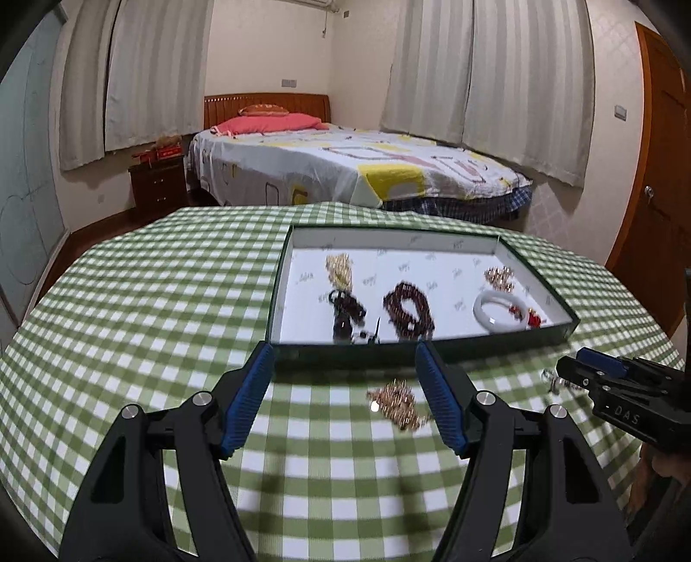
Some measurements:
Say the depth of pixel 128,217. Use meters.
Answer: 1.676m
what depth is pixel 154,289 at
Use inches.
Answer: 10.5in
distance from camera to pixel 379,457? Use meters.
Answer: 0.146m
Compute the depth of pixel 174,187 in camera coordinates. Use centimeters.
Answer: 166.6cm
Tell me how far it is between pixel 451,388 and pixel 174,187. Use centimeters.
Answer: 221.9cm
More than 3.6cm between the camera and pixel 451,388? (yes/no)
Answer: yes
